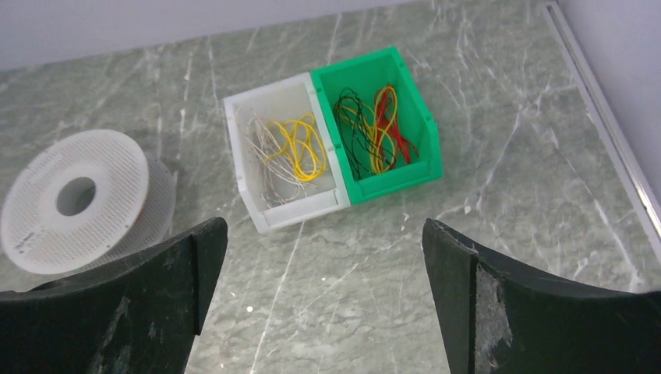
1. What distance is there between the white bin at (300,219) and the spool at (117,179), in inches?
9.6 in
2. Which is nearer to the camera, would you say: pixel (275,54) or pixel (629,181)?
Pixel (629,181)
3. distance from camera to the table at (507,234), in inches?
16.3 in
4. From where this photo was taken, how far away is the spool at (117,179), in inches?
17.1 in
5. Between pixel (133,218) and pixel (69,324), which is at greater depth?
Pixel (133,218)
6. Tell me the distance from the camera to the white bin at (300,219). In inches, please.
16.6 in
